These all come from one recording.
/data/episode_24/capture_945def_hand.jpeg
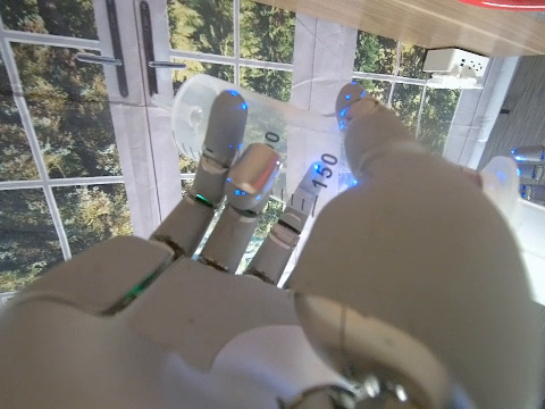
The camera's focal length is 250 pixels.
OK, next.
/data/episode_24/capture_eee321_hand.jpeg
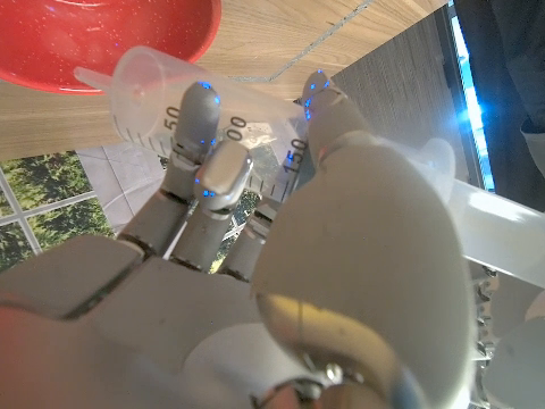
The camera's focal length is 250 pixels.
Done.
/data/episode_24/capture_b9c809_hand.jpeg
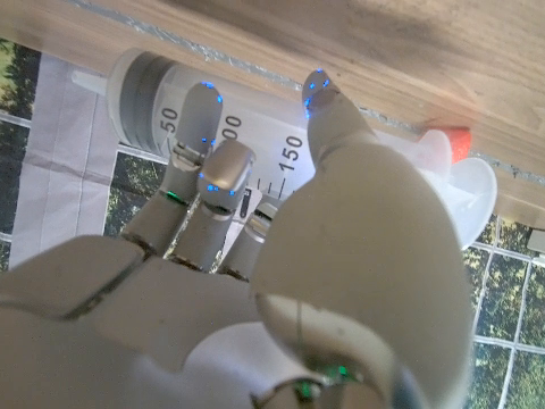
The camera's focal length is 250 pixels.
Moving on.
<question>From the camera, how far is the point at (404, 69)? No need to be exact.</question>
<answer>172 millimetres.</answer>
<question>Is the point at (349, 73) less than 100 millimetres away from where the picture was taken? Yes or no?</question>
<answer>No.</answer>
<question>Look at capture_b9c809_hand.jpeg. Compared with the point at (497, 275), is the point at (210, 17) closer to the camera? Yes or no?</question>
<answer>Yes.</answer>
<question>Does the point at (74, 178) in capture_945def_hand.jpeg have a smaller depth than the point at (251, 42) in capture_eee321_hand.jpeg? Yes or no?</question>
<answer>No.</answer>
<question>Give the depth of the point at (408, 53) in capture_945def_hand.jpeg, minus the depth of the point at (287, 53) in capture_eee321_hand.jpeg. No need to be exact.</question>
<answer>178 millimetres.</answer>
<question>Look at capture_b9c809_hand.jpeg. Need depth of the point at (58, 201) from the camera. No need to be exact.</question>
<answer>474 millimetres.</answer>
